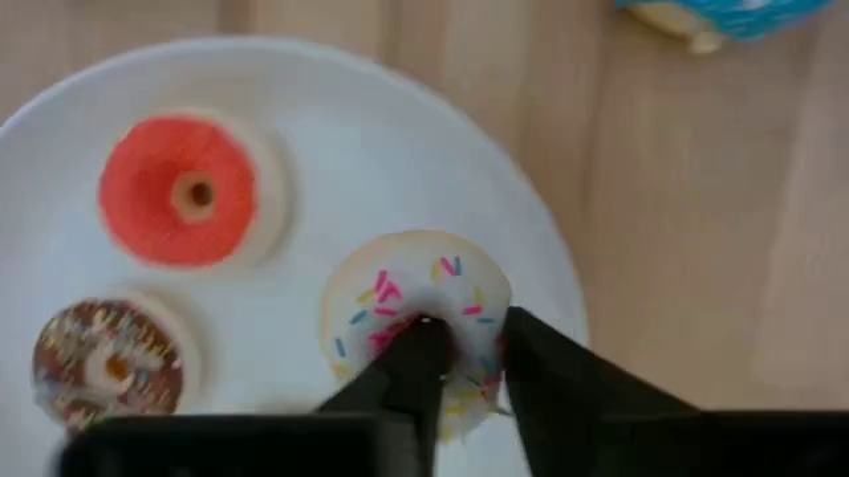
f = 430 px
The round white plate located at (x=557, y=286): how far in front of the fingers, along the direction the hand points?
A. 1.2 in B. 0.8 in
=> A
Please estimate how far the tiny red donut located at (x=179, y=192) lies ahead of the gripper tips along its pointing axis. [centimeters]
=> 2.2 cm
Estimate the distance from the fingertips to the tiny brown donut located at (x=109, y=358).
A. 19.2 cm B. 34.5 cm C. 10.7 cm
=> C
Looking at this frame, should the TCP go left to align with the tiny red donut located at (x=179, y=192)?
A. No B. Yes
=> B
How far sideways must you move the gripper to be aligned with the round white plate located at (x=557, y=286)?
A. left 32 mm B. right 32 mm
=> B
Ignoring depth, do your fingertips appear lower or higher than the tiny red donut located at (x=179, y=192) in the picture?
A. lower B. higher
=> A
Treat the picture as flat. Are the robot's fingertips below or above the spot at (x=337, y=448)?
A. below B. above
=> B
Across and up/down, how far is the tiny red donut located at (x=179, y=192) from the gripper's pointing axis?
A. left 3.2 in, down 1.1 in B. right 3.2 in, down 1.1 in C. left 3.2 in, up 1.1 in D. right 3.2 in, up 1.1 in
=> C
